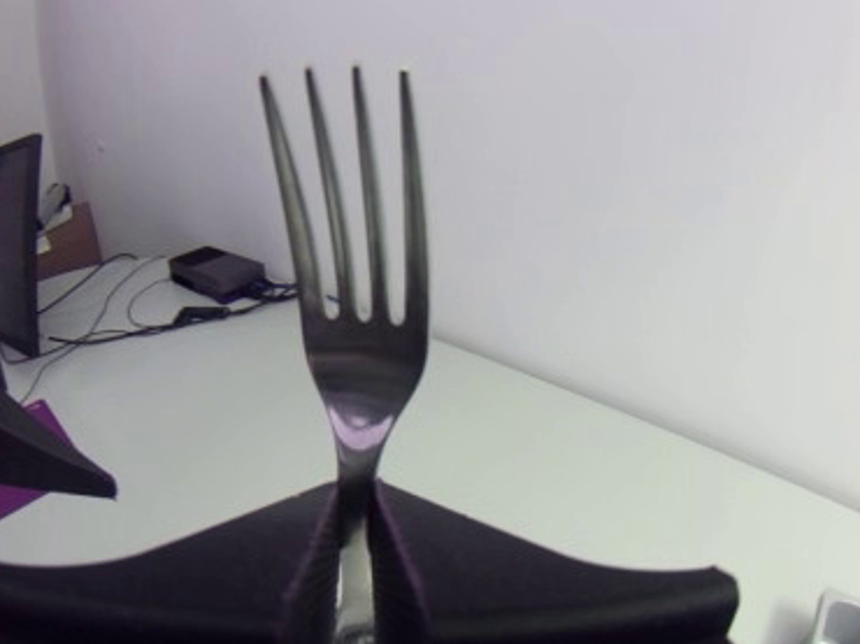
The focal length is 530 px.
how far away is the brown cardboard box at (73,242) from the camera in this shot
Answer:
About 78.1 inches
